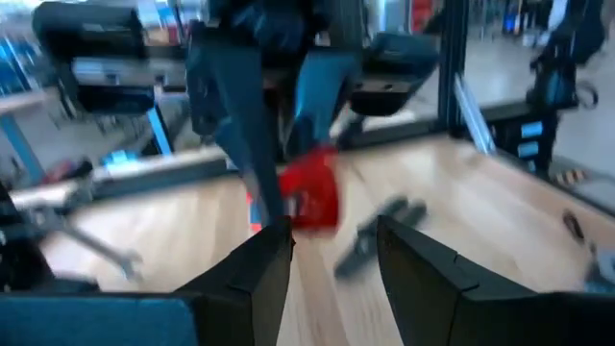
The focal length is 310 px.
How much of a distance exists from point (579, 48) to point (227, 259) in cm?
79.7

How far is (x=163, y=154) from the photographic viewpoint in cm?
187.5

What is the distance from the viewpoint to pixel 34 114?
3.12 m

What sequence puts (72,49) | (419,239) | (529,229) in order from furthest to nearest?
(529,229) > (72,49) > (419,239)

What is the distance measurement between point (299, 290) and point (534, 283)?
21.8 centimetres

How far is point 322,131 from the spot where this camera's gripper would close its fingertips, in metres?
0.05

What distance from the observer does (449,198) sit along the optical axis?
0.42 meters

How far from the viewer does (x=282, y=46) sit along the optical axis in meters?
0.15

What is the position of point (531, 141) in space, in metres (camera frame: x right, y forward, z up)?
(0.464, 0.644, 0.071)

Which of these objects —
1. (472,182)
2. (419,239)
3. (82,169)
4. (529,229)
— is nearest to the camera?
(419,239)

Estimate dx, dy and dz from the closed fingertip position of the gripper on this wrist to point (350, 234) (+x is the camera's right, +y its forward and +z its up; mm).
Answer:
(40, 274, -53)

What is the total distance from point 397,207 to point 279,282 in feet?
1.14

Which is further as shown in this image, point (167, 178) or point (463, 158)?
point (167, 178)

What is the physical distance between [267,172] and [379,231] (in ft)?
0.17

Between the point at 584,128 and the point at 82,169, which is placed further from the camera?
the point at 82,169

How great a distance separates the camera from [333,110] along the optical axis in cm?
14.7

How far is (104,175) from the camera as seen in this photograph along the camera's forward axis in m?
0.66

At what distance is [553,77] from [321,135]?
2.370ft

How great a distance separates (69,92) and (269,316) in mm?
140

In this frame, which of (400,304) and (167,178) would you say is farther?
(167,178)

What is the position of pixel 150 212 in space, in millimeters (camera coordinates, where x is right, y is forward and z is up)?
(-262, 510, -61)

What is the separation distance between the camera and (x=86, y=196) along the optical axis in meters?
0.57

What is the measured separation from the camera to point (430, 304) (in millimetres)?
69

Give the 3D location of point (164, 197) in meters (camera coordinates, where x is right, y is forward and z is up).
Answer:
(-0.259, 0.555, -0.039)

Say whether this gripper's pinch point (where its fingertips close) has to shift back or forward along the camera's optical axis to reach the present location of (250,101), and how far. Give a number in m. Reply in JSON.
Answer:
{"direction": "forward", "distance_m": 0.021}

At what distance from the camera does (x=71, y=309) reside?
1.34 inches

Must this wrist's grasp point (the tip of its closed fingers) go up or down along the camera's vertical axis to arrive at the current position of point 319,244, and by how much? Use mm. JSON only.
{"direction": "down", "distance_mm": 64}
